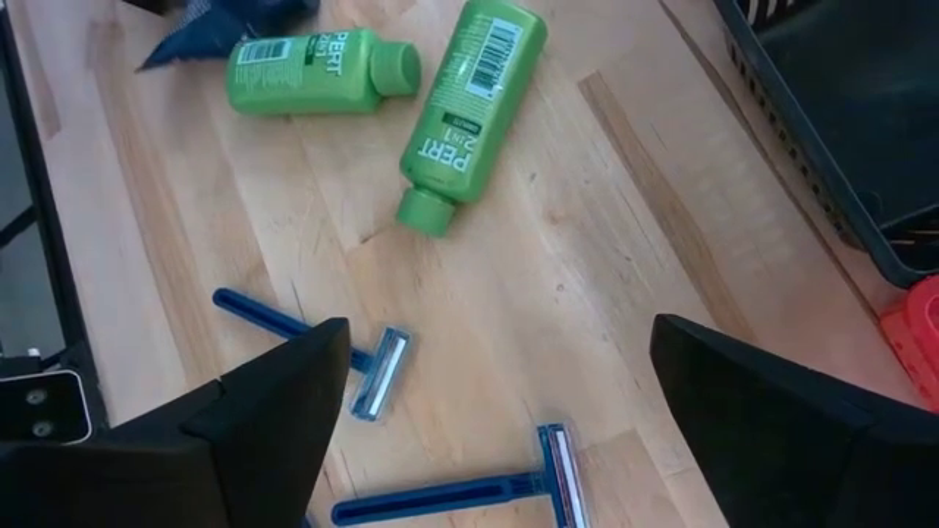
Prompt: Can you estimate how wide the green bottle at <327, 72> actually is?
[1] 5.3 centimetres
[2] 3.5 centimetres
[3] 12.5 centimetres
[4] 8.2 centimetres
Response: 2

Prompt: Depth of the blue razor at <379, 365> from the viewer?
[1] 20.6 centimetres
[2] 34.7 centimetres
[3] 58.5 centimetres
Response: 1

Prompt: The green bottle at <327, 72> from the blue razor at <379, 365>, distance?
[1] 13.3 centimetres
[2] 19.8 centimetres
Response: 1

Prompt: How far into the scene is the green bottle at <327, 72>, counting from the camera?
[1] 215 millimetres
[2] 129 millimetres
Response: 1

